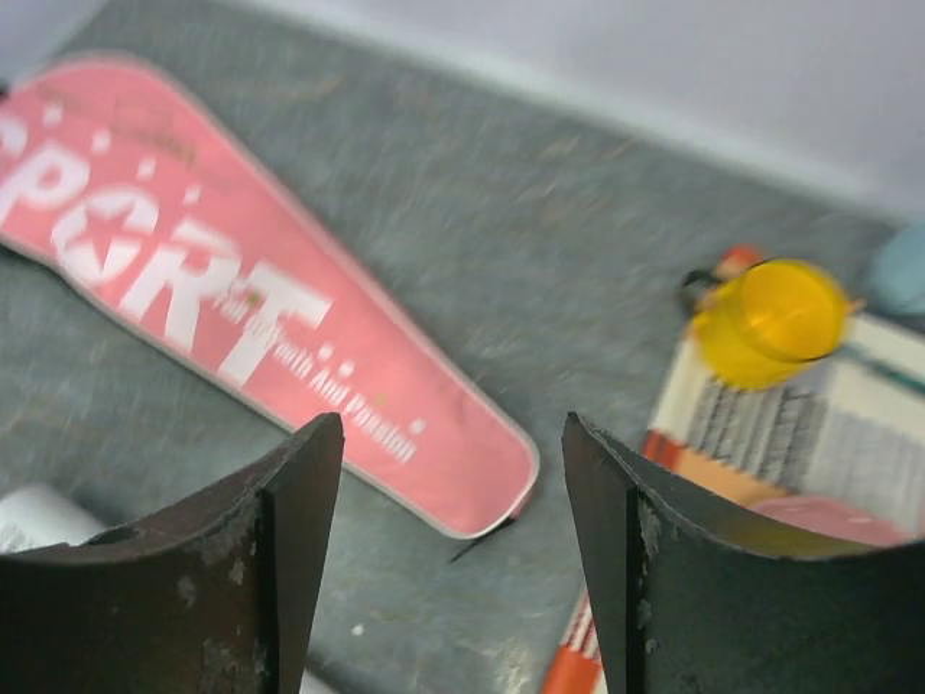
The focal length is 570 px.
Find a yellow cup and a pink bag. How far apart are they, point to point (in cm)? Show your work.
Yellow cup: pixel (766, 324), depth ≈ 44.6 cm
Pink bag: pixel (130, 194), depth ≈ 54.3 cm
Difference across the image ≈ 57.8 cm
Depth difference = 54.3 - 44.6 = 9.7 cm
Distance = √(difference across the image² + depth difference²) = √(57.8² + 9.7²) = 58.6 cm
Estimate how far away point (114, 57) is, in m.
0.671
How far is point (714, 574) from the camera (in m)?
0.063
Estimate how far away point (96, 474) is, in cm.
48.2
